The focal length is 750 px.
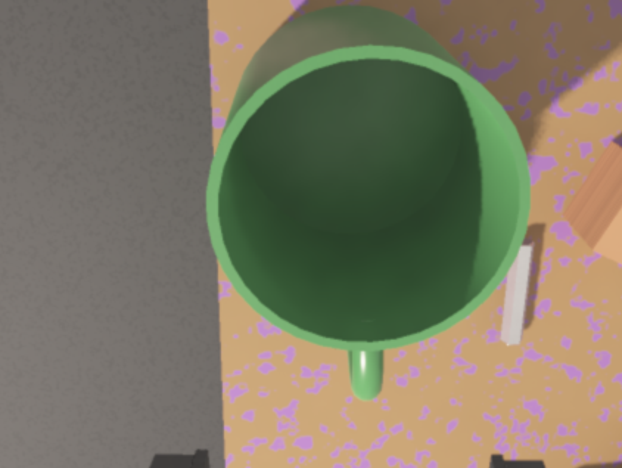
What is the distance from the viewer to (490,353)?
31.1 cm

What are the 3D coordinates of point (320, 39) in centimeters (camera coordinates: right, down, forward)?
(0.3, -5.1, 20.0)

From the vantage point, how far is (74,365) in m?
0.310

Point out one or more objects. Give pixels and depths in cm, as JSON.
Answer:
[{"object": "mug", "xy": [364, 186], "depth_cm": 27.7}]

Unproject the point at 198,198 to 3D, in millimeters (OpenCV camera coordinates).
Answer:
(-42, -13, 283)

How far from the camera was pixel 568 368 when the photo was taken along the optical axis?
315 mm

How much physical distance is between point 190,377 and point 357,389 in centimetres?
10.3

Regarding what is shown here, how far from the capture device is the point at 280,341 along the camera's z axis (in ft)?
1.007

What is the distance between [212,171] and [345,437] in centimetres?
17.6

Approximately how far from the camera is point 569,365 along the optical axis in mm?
314

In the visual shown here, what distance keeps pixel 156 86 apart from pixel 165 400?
13.2 cm

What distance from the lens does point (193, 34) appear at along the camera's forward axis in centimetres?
26.0

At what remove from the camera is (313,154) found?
272mm

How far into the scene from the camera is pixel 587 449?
0.332 m
